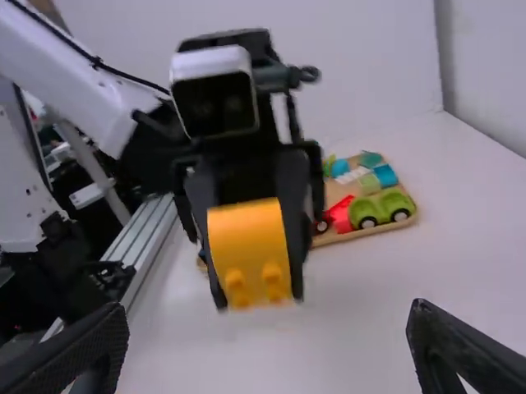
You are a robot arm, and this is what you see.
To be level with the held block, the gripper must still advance 0.043 metres.
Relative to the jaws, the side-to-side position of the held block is 0.007 metres to the left.
